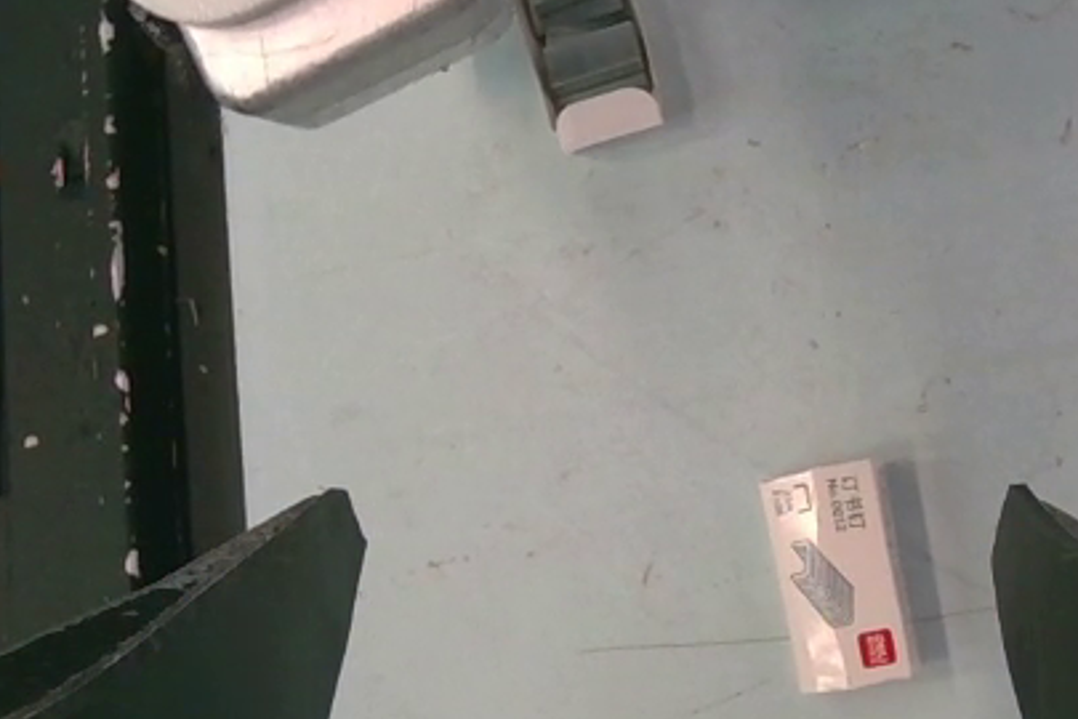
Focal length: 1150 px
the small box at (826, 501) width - 3 cm
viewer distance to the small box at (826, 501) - 28 cm
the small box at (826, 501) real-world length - 5 cm
